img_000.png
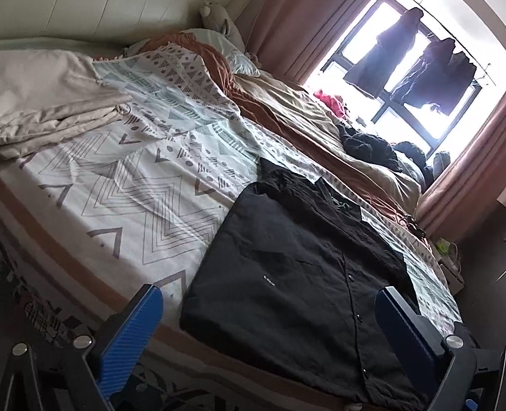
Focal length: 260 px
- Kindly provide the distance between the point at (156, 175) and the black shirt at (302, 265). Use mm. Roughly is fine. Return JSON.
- {"answer_mm": 242}
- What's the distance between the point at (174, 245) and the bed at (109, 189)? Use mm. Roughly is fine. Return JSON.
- {"answer_mm": 101}
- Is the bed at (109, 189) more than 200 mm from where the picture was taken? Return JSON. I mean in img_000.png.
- {"answer": true}
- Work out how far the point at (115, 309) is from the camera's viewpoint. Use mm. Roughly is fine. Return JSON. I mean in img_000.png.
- {"answer_mm": 180}
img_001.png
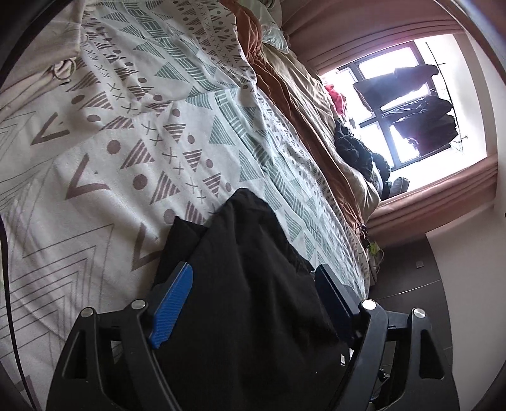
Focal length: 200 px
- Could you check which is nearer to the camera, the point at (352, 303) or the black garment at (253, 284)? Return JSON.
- {"answer": "point at (352, 303)"}
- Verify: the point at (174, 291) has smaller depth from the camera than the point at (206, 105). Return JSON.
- {"answer": true}
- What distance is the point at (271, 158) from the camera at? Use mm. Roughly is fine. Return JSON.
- {"answer_mm": 422}
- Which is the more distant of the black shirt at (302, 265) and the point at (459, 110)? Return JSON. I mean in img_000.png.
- {"answer": "point at (459, 110)"}
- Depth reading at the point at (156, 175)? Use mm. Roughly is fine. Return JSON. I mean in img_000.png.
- {"answer_mm": 341}
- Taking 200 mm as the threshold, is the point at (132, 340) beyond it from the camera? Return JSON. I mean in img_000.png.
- {"answer": false}
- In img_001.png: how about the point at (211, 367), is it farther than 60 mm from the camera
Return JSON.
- {"answer": true}
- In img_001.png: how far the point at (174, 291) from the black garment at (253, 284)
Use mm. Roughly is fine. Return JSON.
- {"answer_mm": 135}
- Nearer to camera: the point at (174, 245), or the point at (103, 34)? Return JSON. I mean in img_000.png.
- {"answer": "point at (174, 245)"}
